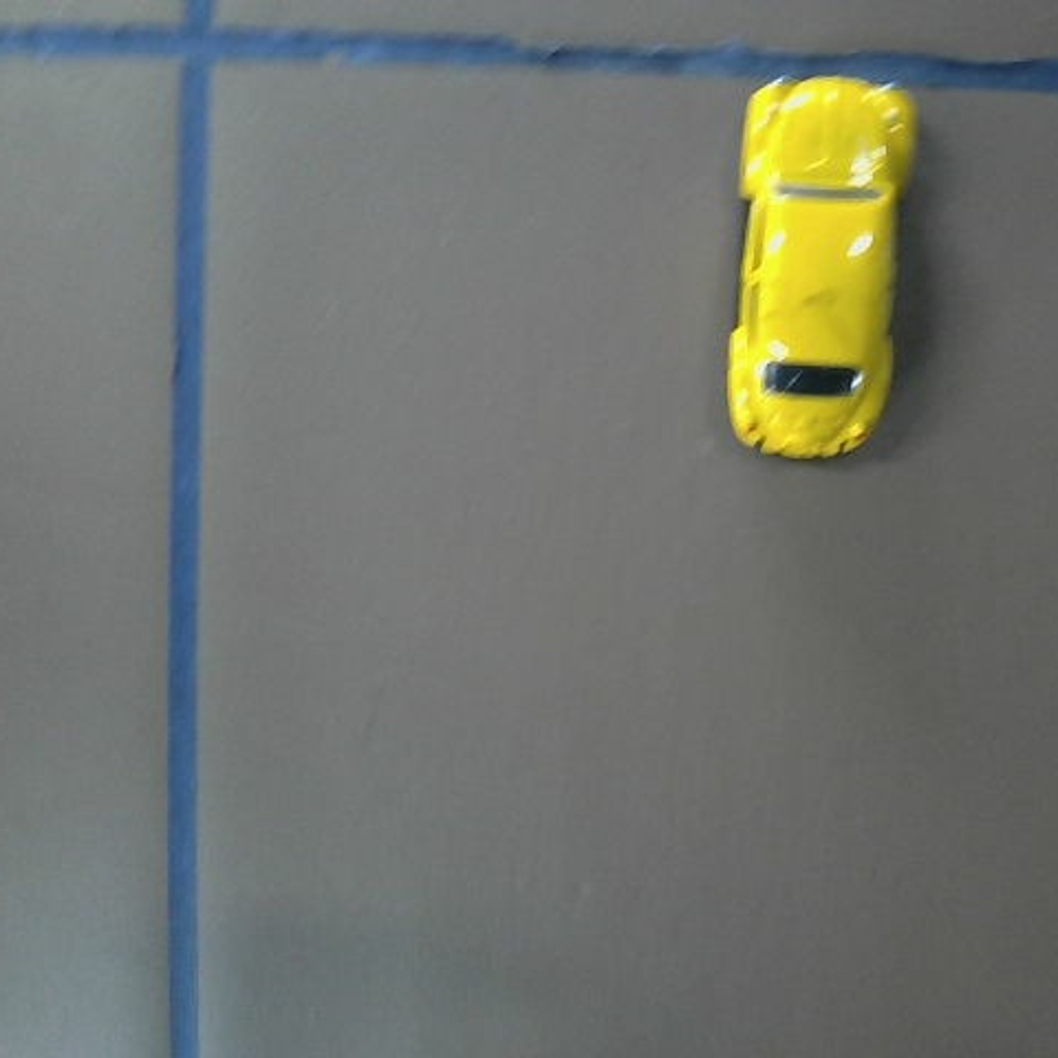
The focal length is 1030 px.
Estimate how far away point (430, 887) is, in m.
0.339
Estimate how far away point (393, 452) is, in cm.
32.9
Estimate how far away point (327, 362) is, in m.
0.328
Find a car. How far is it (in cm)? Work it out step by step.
Position in the image: (827, 142)
Edge pixels: (808, 456), (833, 78)
Apparent span = √((833 - 808)² + (456 - 78)²) = 379 px
True span ≈ 10.8 cm
Depth = focal length × true span / apparent span = 1030 × 10.8 / 379 = 29.4 cm
